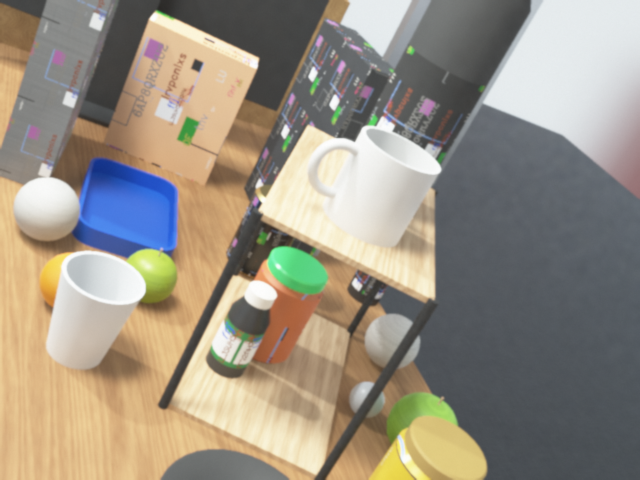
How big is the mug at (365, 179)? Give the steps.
Real size ≈ 10.6 cm
Edges: (316, 150), (416, 209)
Size in pixels = √((416 - 316)² + (209 - 150)²) = 116 px
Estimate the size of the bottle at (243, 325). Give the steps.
Real size ≈ 11.0 cm
Edges: (218, 374), (266, 284)
Size in pixels = √((266 - 218)² + (374 - 284)²) = 102 px
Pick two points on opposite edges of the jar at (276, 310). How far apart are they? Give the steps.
Real size ≈ 13.0 cm
Edges: (253, 358), (305, 253)
Size in pixels = √((305 - 253)² + (358 - 253)²) = 117 px
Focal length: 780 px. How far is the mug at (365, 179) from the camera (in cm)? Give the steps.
Distance from the camera = focal length · real size / size in pixels = 780 · 10.6 / 116 = 71.3 cm
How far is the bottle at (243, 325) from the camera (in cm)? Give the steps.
Distance from the camera = focal length · real size / size in pixels = 780 · 11.0 / 102 = 84.1 cm
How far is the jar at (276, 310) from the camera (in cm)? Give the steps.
Distance from the camera = focal length · real size / size in pixels = 780 · 13.0 / 117 = 86.7 cm
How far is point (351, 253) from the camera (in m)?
0.679
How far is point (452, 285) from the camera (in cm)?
296.0
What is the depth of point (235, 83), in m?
1.138
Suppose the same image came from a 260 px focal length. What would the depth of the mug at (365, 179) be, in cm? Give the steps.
Distance from the camera = focal length · real size / size in pixels = 260 · 10.6 / 116 = 23.8 cm
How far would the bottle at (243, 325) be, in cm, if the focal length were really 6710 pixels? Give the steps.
Distance from the camera = focal length · real size / size in pixels = 6710 · 11.0 / 102 = 723.6 cm
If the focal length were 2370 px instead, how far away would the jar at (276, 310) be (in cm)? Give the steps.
Distance from the camera = focal length · real size / size in pixels = 2370 · 13.0 / 117 = 263.3 cm
